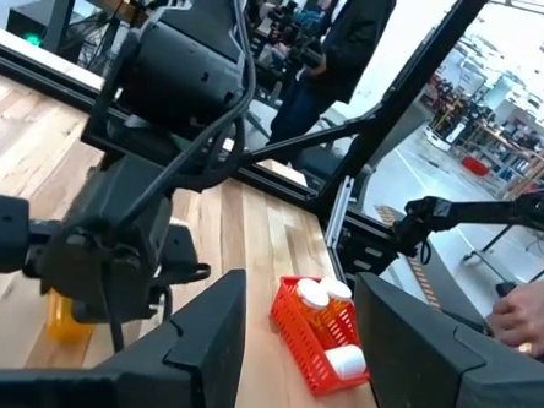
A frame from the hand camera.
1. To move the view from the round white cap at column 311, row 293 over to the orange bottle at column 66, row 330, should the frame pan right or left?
Left
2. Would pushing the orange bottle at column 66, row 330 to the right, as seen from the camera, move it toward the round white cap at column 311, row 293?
Yes
